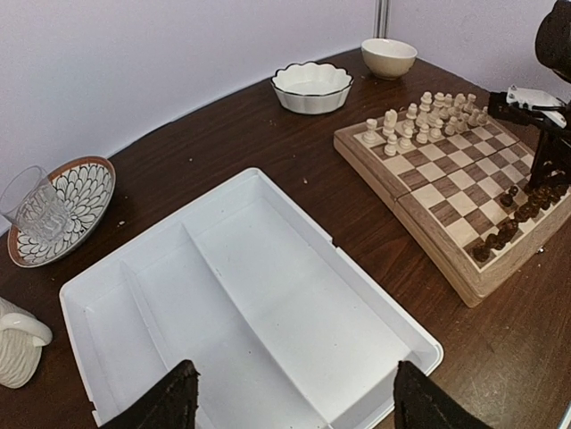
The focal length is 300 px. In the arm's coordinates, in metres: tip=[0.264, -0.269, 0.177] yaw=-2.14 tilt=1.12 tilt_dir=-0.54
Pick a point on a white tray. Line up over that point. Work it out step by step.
White tray: at (236, 286)
Spot straight below the gripper: (306, 411)
Error right in the picture ≈ -0.068 m
Error up in the picture ≈ 0.119 m
Picture right, in the arm's axes = (cos(yaw), sin(yaw)) = (cos(-2.14), sin(-2.14)) = (-0.539, -0.842)
Picture up, in the arm's axes = (-sin(yaw), cos(yaw)) = (0.842, -0.539)
Move = error right × picture right + error up × picture up = -0.068 × (-0.539, -0.842) + 0.119 × (0.842, -0.539) = (0.137, -0.007) m
Goal = tip + move = (0.264, -0.269) + (0.137, -0.007) = (0.401, -0.276) m
Length of the move = √(0.137² + (-0.007)²) = 0.137 m
Lined up to begin with (within 0.02 m)? 0.137 ≥ 0.02, so no
